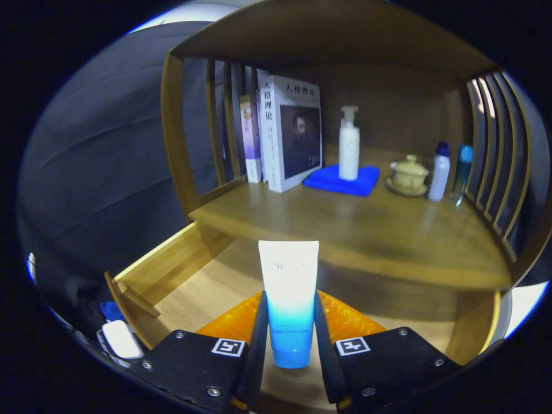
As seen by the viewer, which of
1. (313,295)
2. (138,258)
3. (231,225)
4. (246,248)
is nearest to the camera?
(313,295)

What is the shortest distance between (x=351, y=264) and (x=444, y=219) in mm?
215

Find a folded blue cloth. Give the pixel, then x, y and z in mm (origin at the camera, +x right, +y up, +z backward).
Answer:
(352,187), at (150, 45, -348)

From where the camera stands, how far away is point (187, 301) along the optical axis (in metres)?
0.27

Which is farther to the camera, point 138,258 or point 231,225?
point 138,258

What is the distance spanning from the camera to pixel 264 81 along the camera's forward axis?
289 mm

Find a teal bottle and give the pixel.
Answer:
(461, 172)

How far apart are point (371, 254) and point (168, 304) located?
1.140 feet

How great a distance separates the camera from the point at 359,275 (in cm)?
29.7

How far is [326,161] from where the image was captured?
0.52 m

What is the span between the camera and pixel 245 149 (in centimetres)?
42.7

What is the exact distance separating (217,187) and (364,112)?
1.386 ft

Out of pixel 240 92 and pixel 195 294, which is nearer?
pixel 195 294

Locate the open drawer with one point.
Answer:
(168, 270)

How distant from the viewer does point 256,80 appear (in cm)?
38.9

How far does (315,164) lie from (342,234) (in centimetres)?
27.6

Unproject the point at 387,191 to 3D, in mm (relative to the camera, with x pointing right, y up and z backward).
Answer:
(235, 41, -350)

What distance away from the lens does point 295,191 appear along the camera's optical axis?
385mm

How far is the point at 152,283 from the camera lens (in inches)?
10.22

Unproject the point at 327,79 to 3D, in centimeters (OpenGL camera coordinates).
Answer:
(13.2, 40.9, -39.0)

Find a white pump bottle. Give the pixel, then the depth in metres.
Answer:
(349, 143), 0.363 metres

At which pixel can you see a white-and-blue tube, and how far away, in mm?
[288, 299], 119 mm

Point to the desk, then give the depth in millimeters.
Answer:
(376, 230), 232 millimeters
